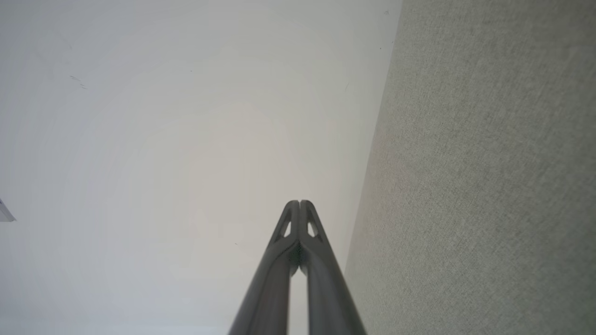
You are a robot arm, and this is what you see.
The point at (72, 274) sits 79 cm from the camera.
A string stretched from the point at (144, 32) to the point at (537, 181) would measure 65 cm.
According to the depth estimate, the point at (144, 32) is 48 cm from the camera.
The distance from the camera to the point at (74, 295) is 85 cm.
